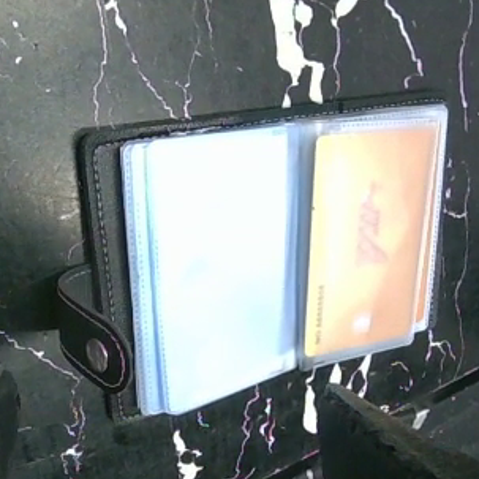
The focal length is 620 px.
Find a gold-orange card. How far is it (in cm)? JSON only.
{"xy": [375, 174], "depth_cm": 23.2}
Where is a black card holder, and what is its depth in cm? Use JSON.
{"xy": [94, 290], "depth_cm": 20.5}
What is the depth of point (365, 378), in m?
0.289
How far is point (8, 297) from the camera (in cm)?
19.4
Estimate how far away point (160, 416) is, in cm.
23.8
